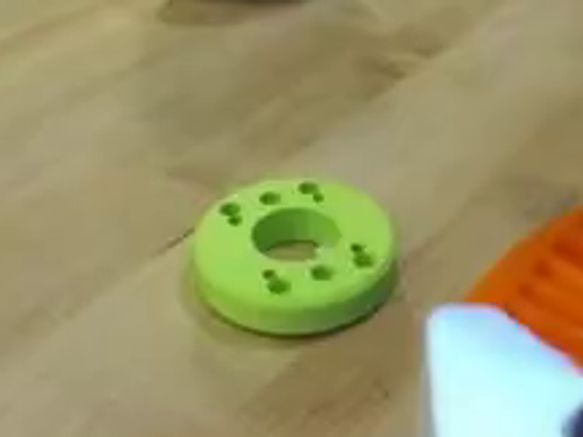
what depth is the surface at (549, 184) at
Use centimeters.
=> It's about 49 centimeters away.
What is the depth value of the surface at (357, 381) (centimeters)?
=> Roughly 39 centimeters.
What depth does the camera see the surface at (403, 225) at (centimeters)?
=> It's about 47 centimeters away.
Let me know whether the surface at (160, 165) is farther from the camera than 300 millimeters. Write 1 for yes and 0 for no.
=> 1
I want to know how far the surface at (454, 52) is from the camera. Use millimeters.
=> I'd say 602 millimeters.
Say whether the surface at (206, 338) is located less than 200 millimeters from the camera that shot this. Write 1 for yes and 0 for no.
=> 0
